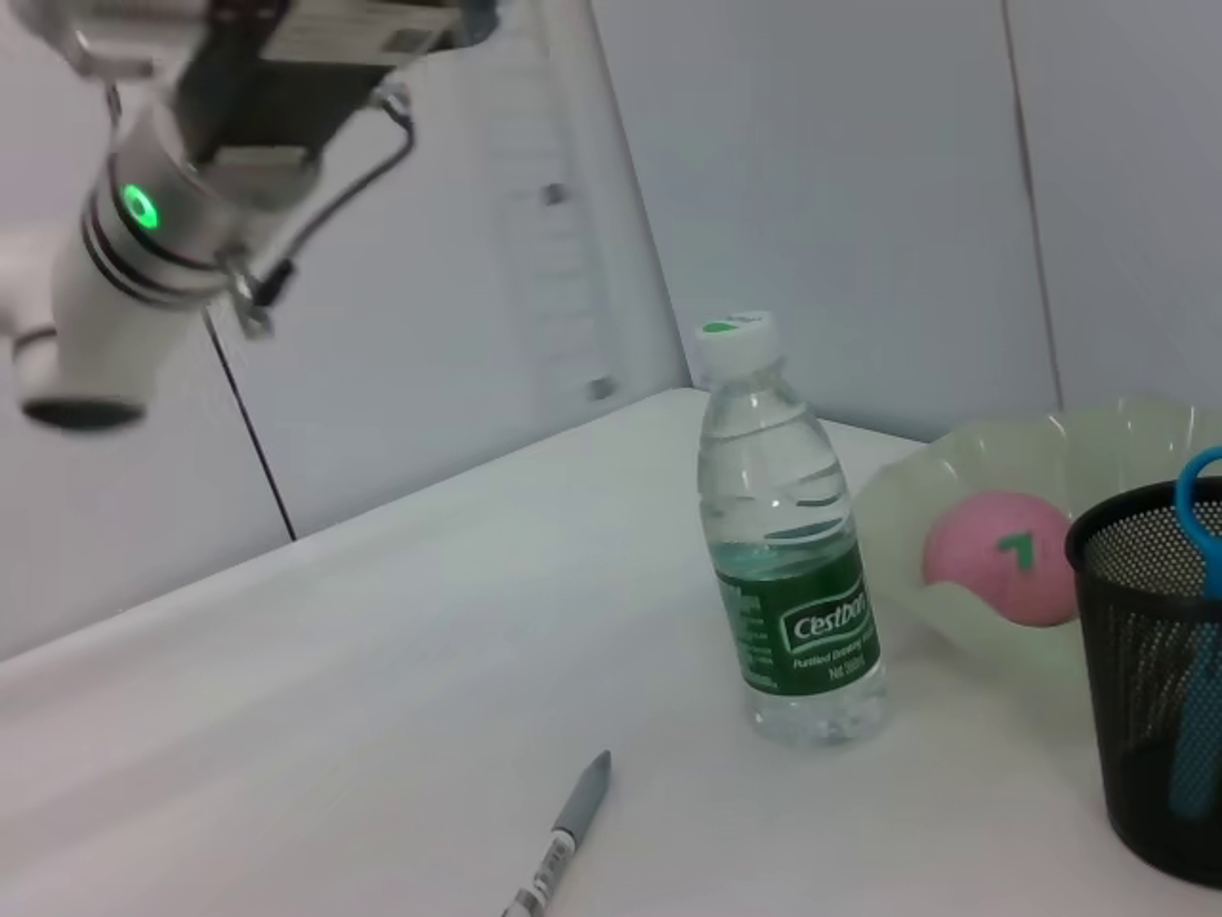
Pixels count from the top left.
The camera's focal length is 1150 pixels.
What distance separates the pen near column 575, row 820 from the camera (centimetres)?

Its depth is about 45.8 centimetres.

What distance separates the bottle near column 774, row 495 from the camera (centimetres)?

Its depth is about 43.9 centimetres.

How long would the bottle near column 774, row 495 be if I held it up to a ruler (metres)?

Around 0.177 metres long.

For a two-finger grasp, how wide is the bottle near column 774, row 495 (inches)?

About 2.2 inches across.

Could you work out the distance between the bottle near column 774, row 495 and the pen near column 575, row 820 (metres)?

0.151 metres

